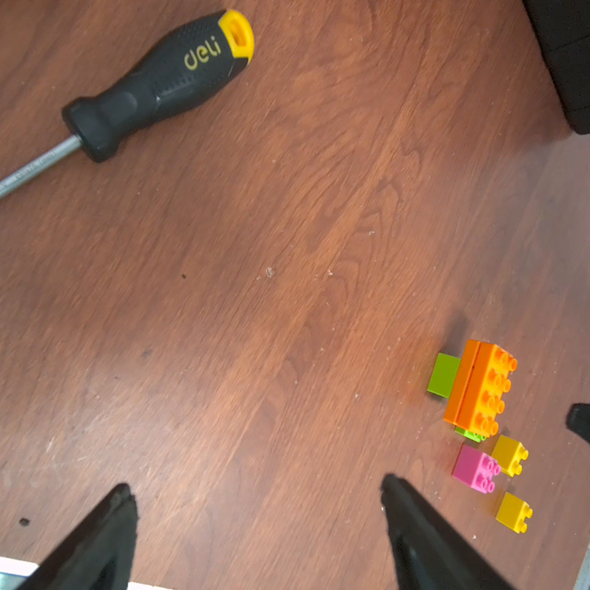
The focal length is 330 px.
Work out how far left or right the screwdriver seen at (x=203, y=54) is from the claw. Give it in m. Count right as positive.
-0.025
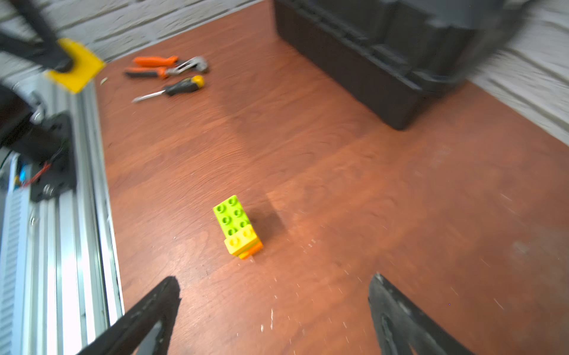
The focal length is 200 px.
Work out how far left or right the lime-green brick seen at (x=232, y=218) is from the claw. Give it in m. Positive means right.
-0.054
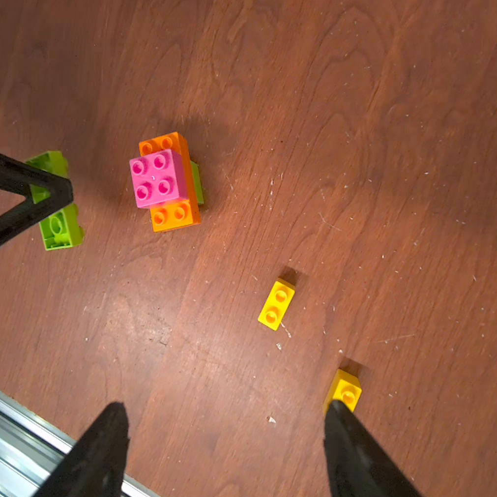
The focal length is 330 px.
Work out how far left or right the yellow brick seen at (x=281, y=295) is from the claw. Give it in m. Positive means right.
+0.037
